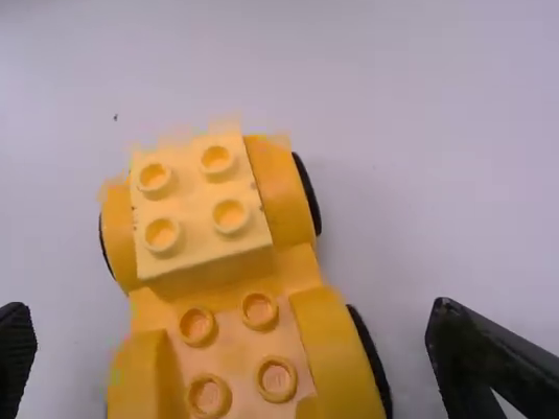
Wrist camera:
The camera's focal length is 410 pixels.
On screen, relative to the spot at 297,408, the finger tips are higher.
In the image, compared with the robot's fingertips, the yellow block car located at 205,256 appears higher.
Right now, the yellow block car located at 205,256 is 2 centimeters from the gripper tips.
